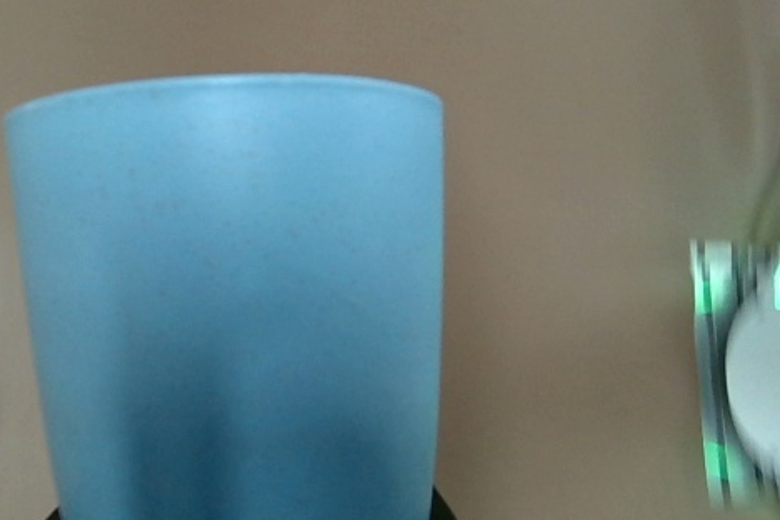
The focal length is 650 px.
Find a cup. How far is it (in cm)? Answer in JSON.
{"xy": [229, 235], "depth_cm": 8.0}
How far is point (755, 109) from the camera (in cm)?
58.2
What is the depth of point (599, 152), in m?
0.520
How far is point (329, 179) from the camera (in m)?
0.083
